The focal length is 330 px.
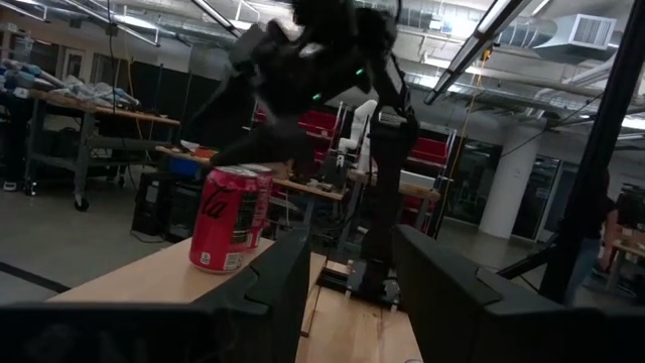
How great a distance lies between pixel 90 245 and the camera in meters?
2.408

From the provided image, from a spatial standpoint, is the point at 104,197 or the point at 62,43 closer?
the point at 104,197

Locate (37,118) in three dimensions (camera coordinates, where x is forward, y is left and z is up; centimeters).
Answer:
(299.3, 266.1, 61.0)

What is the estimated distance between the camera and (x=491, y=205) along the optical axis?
180.96 inches

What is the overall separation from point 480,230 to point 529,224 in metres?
0.672

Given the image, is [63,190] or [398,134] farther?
[63,190]

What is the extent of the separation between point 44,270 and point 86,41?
3721 mm

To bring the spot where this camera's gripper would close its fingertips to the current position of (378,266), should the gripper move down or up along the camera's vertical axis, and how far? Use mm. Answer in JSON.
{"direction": "down", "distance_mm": 174}

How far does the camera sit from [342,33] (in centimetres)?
33.7

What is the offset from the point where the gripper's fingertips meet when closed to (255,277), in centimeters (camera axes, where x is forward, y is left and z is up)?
(-4.1, 2.5, -0.1)

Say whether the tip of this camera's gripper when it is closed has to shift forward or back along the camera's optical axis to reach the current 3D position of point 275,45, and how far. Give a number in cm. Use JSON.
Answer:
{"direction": "forward", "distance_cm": 21.3}

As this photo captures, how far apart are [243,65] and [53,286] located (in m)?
2.181

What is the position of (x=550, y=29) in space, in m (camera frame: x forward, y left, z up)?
(2.786, -1.953, 1.334)

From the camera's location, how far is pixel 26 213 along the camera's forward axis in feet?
8.714

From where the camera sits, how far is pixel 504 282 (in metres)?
0.067

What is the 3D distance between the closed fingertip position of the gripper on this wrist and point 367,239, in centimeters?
64.5

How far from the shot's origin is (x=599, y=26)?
2.635 meters

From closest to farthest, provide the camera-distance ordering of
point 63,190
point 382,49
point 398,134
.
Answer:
1. point 382,49
2. point 398,134
3. point 63,190

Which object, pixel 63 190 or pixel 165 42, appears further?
pixel 165 42

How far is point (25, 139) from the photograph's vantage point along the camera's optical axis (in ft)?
9.917

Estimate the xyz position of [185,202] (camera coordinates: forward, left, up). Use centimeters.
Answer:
(278.6, 118.8, -15.3)

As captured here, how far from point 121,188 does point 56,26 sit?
2.401 m

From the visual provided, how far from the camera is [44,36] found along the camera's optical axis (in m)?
4.238

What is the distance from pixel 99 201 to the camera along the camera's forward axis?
3349 millimetres

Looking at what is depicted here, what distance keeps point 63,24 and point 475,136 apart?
18.929ft

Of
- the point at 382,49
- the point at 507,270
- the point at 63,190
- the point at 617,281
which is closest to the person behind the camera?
the point at 382,49

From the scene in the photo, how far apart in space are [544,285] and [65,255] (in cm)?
269.4
